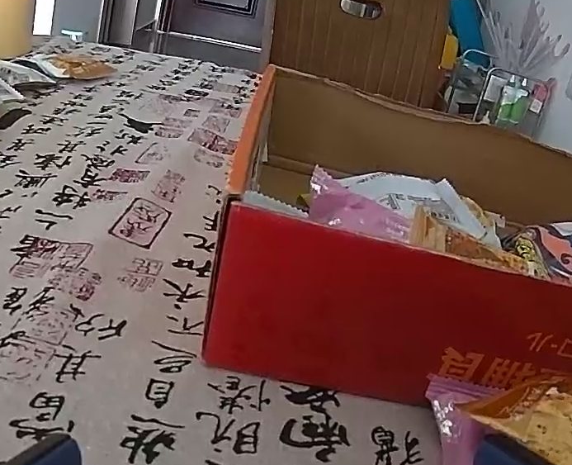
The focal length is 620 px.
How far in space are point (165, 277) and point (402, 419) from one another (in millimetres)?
126

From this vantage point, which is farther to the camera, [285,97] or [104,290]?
[285,97]

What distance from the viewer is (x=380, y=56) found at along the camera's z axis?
4.006 ft

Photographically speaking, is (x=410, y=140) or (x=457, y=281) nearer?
(x=457, y=281)

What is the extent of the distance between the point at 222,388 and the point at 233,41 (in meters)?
4.712

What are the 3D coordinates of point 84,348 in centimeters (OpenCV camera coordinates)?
(-7.8, 4.4, 22.6)

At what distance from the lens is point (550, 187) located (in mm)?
430

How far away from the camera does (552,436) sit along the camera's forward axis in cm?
16.7

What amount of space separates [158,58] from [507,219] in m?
0.424

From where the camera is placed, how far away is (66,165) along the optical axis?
1.200ft

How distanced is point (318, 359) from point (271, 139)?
0.746ft

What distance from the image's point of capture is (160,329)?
246 millimetres

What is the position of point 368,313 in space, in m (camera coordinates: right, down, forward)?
(0.029, 0.028, 0.215)

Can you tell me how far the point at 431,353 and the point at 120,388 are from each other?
11.5cm

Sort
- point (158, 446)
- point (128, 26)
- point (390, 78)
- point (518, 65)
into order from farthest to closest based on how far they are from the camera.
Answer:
point (128, 26) > point (518, 65) > point (390, 78) > point (158, 446)

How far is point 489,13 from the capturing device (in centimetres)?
283.2

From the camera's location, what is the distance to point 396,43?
1.223 m

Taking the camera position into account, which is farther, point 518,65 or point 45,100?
point 518,65

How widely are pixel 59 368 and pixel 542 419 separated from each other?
6.59 inches

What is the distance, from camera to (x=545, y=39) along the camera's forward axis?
217.3cm

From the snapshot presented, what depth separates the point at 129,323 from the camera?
246 mm

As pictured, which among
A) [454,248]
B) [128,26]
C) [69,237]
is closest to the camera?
[454,248]

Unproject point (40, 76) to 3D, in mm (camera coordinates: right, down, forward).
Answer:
(-216, -141, 504)
